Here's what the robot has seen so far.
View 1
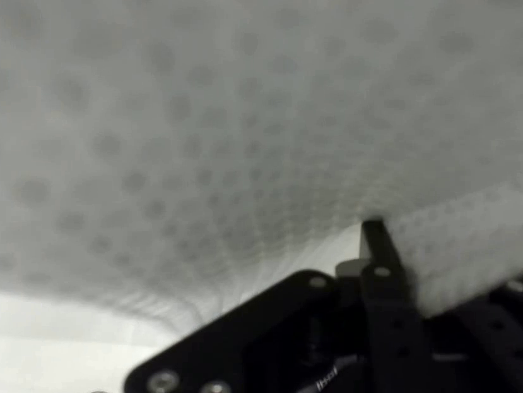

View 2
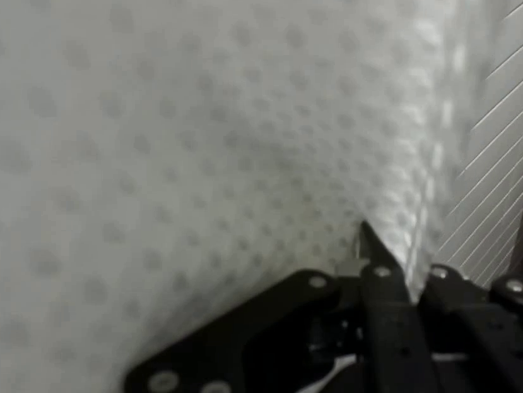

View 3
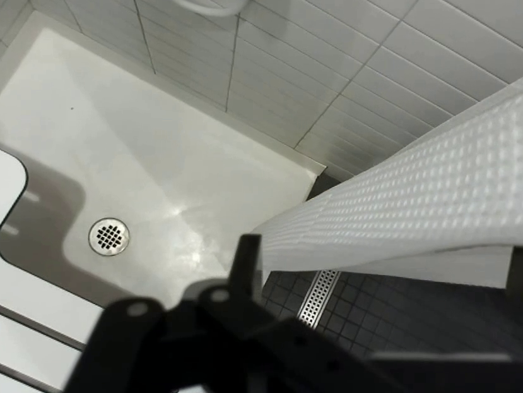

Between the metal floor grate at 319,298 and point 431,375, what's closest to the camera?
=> point 431,375
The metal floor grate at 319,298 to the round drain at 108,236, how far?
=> about 717 mm
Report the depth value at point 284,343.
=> about 89 mm
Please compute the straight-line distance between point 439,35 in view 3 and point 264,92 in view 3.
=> about 607 mm
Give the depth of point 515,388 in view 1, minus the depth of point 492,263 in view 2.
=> -1041 mm
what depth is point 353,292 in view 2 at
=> about 124 mm
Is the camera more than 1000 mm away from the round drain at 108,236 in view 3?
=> yes
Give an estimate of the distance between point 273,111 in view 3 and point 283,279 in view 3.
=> about 558 mm
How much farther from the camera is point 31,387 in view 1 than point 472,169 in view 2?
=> 715 mm
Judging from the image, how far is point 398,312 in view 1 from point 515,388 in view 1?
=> about 29 mm
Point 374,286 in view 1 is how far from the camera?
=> about 116 mm
